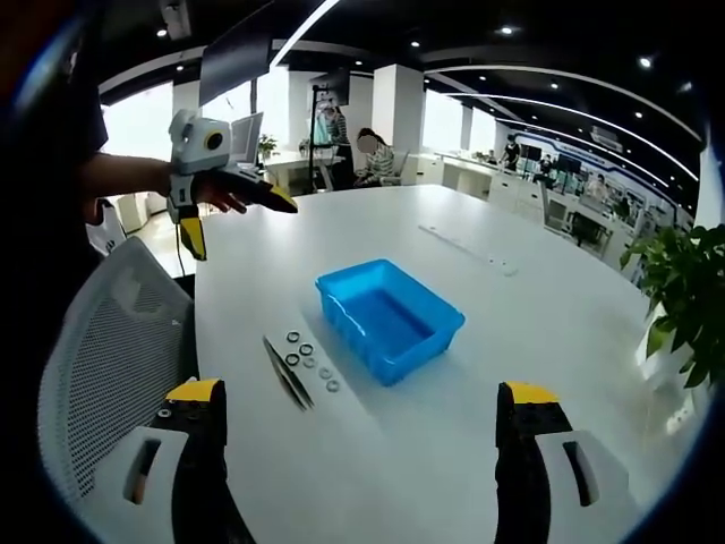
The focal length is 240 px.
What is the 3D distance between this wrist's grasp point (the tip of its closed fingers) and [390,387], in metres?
0.134

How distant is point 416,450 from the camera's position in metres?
0.179

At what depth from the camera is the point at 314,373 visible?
9.95 inches

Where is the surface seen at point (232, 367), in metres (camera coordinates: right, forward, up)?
(-0.160, 0.242, -0.109)

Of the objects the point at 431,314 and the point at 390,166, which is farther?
the point at 390,166

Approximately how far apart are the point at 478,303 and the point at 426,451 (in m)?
0.268

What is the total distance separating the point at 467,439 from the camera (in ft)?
0.606

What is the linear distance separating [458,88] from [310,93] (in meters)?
4.486

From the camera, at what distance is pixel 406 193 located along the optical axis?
99.6 cm

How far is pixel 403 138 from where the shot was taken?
12.928ft

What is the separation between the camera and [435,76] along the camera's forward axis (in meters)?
3.522

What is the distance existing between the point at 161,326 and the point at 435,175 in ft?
11.936

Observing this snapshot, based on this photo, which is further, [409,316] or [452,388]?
[409,316]

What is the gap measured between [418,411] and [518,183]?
8.805 ft

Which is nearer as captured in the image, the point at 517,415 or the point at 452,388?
the point at 517,415

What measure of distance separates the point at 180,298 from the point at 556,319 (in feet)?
2.183

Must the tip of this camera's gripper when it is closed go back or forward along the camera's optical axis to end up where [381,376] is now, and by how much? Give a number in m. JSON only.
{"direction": "forward", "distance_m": 0.112}

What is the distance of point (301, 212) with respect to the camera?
71.2 cm

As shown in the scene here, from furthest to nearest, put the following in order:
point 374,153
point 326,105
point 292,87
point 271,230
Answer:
point 292,87, point 374,153, point 326,105, point 271,230

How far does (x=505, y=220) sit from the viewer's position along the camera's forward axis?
0.811 metres

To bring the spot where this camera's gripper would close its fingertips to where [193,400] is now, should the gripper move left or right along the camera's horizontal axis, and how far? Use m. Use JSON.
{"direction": "left", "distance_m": 0.077}

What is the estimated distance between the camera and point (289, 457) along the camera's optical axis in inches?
6.51

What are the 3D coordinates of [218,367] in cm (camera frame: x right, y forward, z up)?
(-18.0, 23.8, -11.1)

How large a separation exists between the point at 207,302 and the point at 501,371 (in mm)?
452

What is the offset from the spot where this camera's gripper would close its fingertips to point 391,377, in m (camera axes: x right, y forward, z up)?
(0.023, 0.103, -0.041)

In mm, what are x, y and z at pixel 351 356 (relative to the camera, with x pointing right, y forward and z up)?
(-16, 277, -95)

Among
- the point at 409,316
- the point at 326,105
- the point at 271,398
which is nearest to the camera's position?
the point at 271,398
